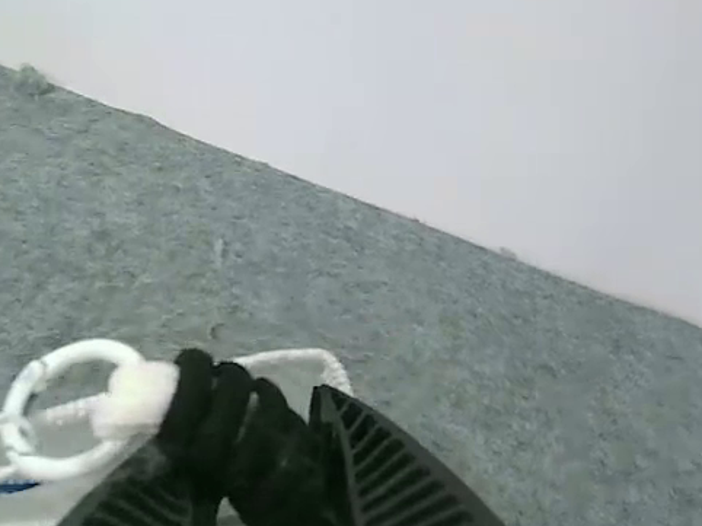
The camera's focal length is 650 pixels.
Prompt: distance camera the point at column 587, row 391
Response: 41.4 cm

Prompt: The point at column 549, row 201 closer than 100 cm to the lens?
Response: yes

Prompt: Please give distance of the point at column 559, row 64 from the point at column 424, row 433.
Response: 24.8 cm

